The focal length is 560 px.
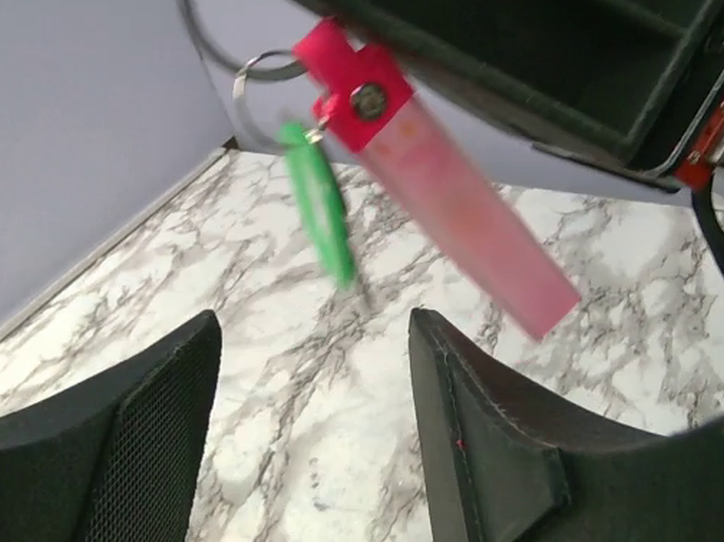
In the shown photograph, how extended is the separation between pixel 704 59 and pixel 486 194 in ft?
0.153

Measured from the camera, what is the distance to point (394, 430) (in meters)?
0.430

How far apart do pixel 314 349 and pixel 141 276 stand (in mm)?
275

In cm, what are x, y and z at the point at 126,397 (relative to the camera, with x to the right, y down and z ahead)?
(-3.7, 2.0, 8.6)

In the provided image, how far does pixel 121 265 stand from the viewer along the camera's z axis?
0.688 meters

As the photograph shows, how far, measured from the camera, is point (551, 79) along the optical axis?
110 millimetres

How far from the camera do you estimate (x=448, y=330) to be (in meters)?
0.125

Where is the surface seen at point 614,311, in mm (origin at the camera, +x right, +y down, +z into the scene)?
(206, 33, 467)

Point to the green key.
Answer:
(320, 202)

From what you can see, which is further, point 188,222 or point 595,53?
point 188,222

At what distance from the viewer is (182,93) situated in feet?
2.666

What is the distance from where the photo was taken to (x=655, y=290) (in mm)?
474

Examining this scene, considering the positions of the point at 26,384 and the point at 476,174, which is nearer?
the point at 476,174

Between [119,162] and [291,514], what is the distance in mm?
553

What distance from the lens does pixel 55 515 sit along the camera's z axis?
61mm

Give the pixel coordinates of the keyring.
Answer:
[359,86]

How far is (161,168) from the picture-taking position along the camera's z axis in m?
0.809

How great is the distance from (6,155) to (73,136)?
0.086 m

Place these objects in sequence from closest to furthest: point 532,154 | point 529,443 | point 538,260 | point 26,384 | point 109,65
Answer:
point 529,443
point 538,260
point 26,384
point 532,154
point 109,65
